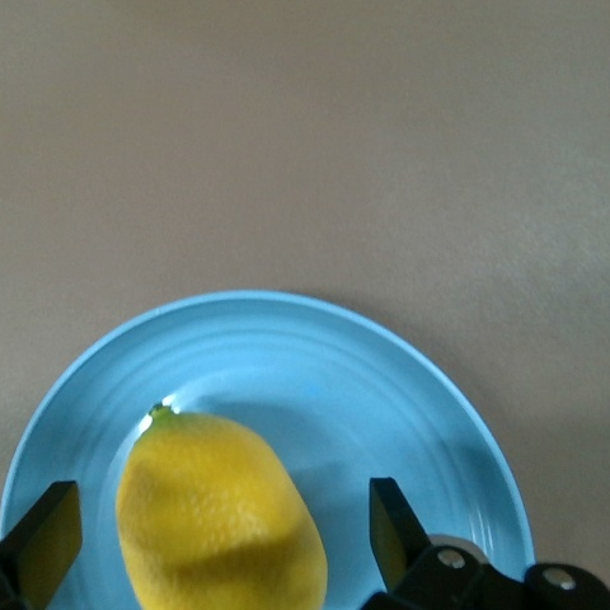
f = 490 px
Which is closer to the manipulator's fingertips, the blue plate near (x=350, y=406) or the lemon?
The lemon.
